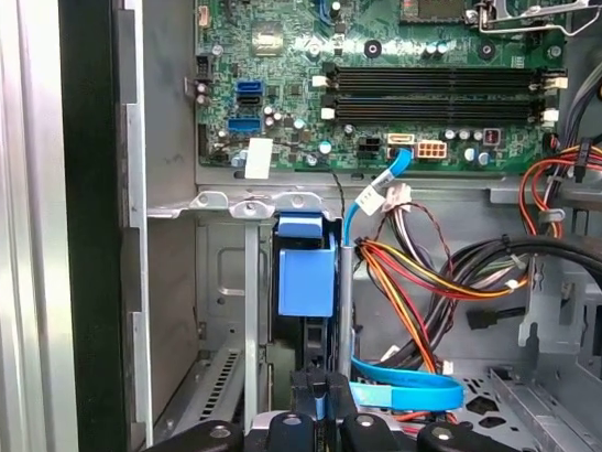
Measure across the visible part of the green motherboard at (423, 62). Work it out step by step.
Actual span ≈ 24.2 cm
Edge pixels: (197, 60), (562, 64)
Span in the image = √((562 - 197)² + (64 - 60)²) = 365 px
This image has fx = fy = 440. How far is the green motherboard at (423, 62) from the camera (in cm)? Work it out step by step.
Depth = focal length × actual span / span in the image = 440 × 24.2 / 365 = 29.2 cm
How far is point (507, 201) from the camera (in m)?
0.300
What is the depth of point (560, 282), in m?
0.259
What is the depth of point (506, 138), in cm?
29.2
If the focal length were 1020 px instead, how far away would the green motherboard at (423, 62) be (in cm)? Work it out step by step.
Depth = focal length × actual span / span in the image = 1020 × 24.2 / 365 = 67.6 cm
